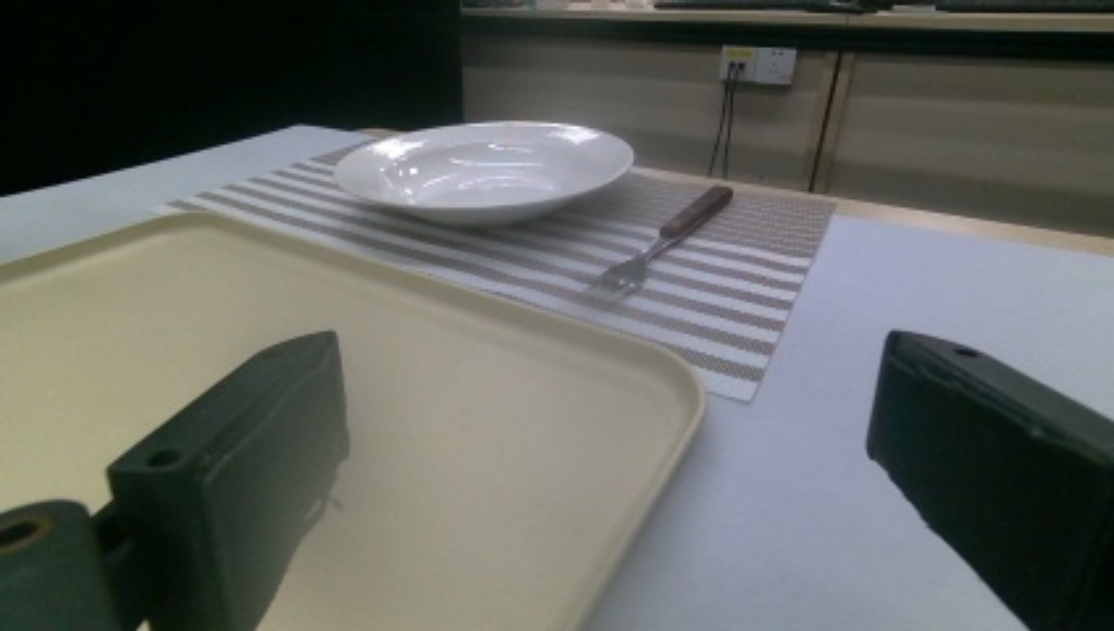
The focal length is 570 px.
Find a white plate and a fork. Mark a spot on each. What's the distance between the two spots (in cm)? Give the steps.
White plate: at (490, 174), depth ≈ 46.3 cm
Fork: at (621, 282), depth ≈ 31.3 cm
Gap in the image plane ≈ 13.1 cm
Depth gap = 46.3 - 31.3 = 15.0 cm
Distance = sqrt(gap in the image plane^2 + depth gap^2) = sqrt(13.1^2 + 15.0^2) = 19.9 cm
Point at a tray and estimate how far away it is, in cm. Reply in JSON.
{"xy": [524, 414], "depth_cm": 21.7}
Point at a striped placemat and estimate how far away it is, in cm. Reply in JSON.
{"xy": [710, 308], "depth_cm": 28.7}
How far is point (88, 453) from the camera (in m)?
0.205
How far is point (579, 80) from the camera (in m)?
1.512
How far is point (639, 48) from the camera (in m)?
1.426
